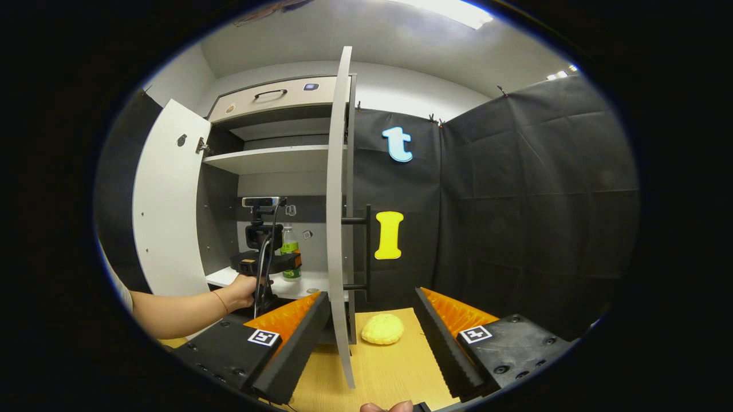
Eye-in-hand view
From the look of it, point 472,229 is 891 mm from the camera.
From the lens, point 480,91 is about 2011 mm away.
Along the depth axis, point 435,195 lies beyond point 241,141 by 517 mm.
